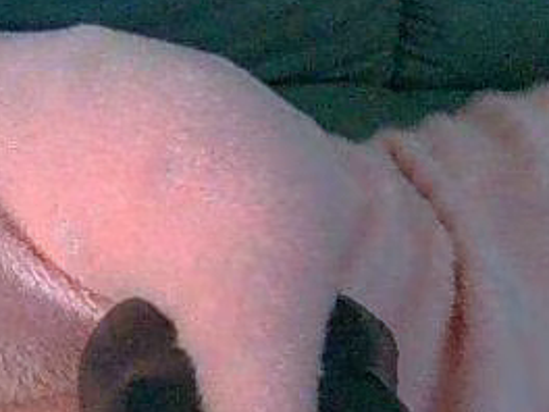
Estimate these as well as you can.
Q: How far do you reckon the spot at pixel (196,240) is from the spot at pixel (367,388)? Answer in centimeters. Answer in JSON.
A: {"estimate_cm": 2.4}
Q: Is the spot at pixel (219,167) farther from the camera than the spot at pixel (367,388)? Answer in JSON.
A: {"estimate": true}
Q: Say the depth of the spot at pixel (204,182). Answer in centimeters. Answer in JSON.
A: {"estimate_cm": 9.2}
